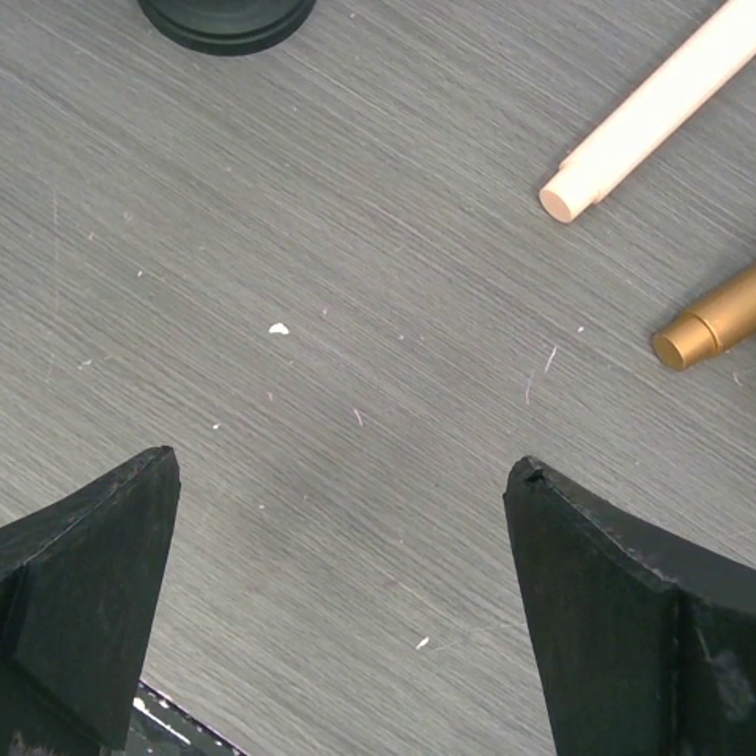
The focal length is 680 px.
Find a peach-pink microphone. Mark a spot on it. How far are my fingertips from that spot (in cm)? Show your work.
Where the fingertips would meet: at (338, 469), depth ≈ 14.9 cm
Peach-pink microphone: at (725, 54), depth ≈ 38.0 cm
Forward = object depth − fingertip depth = 38.0 − 14.9 = 23.1 cm
Right of the fingertips ≈ 21.3 cm
Down from the fingertips ≈ -20.6 cm
Distance = √(forward² + right² + down²) = √(23.1² + 21.3² + (-20.6)²) = 37.6 cm
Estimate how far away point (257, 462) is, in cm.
36.6
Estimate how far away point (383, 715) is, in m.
0.352
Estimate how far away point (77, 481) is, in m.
0.358
